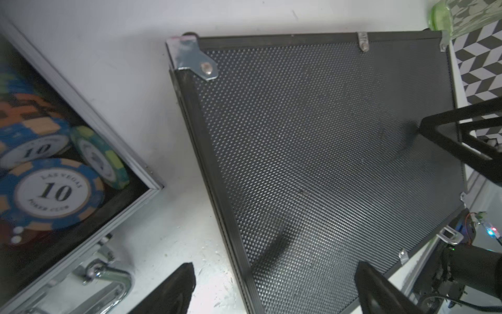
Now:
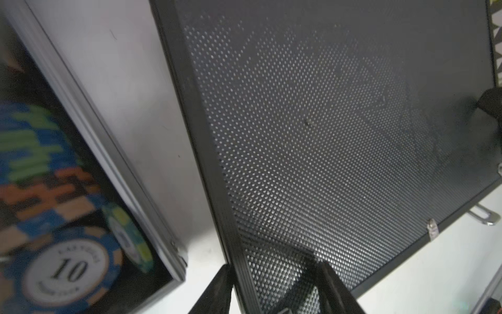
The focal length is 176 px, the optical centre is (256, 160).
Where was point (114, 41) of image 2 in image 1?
out of view
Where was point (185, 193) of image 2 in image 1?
[158, 121]
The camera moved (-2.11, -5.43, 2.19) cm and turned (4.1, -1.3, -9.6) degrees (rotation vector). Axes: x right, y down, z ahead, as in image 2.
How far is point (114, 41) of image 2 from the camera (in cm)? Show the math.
In image 1: out of view, so can't triangulate
Depth by eye: about 11.1 cm
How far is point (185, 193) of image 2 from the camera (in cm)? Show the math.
In image 1: (158, 121)
Lens distortion: small
With the camera's turn undone = (158, 121) rotated by (-4.1, 1.3, 9.6) degrees = (171, 119)
Disparity in y = 119 - 193 = -74 px
Pixels from centre = 119 - 160 = -41 px
Depth = (focal length * move down - pixels from centre * move ahead) / disparity = (176 * (-5.43) - (-41) * 2.19) / (-74) = (-955.68 - (-89.79)) / (-74) = -865.89 / (-74) = 11.7 cm
